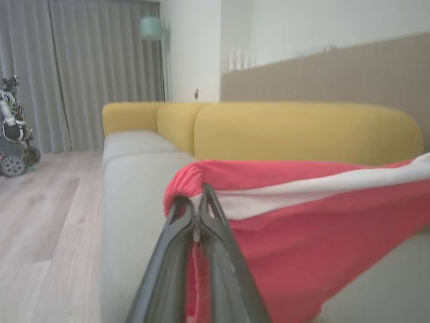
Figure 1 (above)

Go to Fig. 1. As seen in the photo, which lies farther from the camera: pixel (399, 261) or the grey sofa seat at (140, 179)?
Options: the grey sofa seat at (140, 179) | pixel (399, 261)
the grey sofa seat at (140, 179)
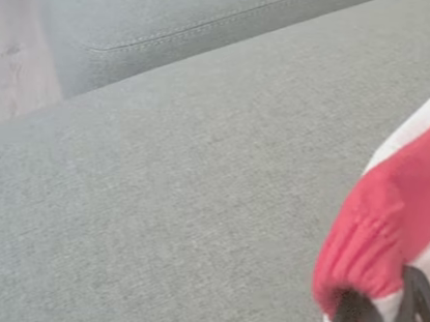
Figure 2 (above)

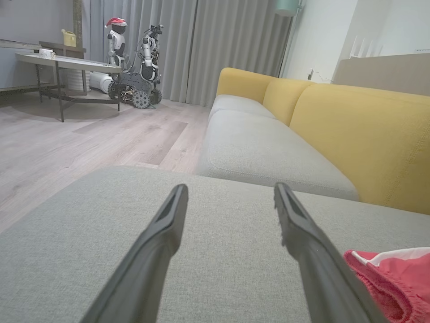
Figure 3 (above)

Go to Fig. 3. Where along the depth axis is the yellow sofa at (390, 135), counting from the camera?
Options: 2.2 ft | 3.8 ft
2.2 ft
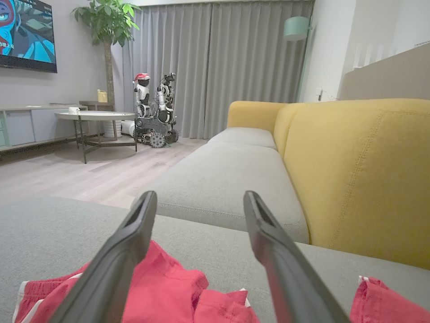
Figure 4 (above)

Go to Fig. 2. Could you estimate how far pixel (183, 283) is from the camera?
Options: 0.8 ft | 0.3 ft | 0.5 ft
0.8 ft
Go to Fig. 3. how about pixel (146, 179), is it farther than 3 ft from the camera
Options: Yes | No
No
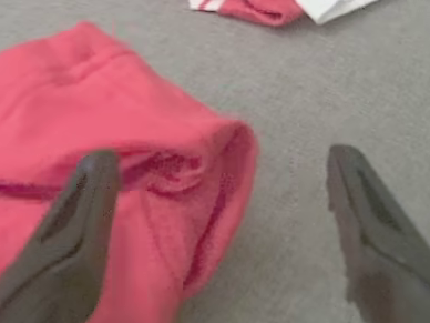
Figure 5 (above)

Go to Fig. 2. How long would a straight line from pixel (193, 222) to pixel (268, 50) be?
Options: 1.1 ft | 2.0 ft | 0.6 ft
0.6 ft
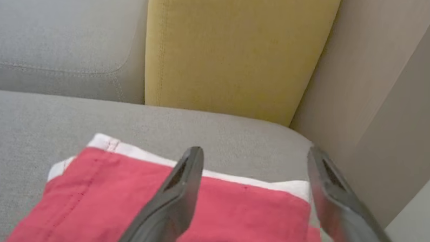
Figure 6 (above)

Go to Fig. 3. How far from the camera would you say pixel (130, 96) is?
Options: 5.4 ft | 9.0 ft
9.0 ft
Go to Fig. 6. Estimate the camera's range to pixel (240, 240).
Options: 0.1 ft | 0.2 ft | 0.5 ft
0.5 ft
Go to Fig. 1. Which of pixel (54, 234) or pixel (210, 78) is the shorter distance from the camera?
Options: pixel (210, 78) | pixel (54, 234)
pixel (54, 234)
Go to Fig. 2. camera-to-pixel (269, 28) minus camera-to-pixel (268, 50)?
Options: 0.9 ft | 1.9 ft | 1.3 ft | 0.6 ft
0.6 ft
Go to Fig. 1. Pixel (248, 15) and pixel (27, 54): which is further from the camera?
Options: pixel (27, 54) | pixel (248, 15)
pixel (27, 54)
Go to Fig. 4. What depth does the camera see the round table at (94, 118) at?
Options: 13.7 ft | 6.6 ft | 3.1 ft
6.6 ft
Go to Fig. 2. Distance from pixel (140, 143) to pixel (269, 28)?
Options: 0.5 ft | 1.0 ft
1.0 ft
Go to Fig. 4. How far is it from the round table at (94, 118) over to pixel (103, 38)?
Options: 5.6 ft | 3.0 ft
5.6 ft
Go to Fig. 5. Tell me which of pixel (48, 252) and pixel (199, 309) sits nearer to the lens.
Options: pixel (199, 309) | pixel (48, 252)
pixel (48, 252)
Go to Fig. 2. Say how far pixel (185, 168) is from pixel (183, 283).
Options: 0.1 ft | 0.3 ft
0.3 ft
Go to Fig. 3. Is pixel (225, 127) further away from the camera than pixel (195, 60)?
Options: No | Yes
No
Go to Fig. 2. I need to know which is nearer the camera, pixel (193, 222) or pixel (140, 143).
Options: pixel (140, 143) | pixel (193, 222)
pixel (193, 222)
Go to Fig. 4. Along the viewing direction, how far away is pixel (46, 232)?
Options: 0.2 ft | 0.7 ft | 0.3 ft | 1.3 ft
1.3 ft
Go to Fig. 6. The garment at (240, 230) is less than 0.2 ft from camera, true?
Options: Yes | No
No
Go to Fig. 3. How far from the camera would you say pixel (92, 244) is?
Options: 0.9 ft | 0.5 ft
0.9 ft
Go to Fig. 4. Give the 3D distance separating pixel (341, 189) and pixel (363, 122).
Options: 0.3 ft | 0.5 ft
0.5 ft
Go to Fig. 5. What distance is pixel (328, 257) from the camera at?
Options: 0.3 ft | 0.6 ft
0.6 ft
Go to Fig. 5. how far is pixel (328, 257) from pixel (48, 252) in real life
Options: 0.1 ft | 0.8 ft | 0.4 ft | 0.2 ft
0.4 ft
